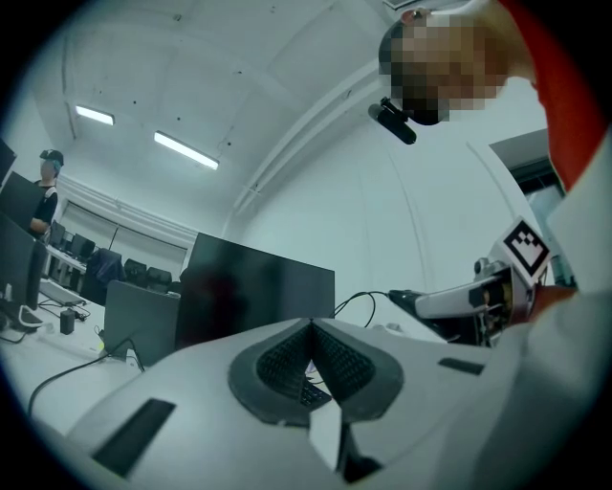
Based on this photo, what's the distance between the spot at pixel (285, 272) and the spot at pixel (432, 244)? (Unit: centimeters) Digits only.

72.1

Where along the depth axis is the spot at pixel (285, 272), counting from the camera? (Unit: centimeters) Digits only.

55.2

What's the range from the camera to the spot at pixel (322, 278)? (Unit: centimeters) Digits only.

66.6

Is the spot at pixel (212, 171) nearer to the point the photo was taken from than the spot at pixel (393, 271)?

No

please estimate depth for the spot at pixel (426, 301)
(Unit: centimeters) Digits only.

12.5

